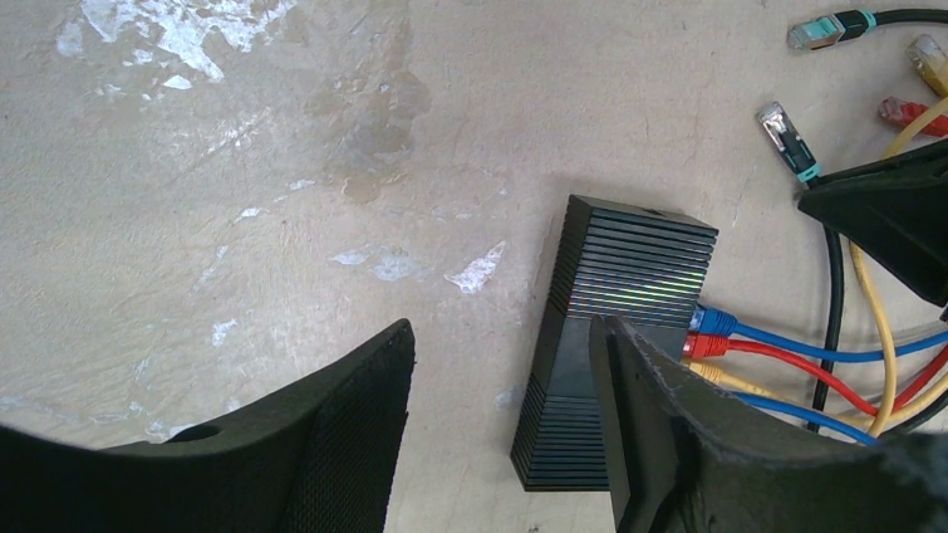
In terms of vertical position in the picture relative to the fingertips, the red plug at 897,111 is further up.
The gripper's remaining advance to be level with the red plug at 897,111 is 6.5 inches.
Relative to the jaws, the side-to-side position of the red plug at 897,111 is 8.0 inches right.
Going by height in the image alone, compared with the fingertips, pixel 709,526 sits lower.
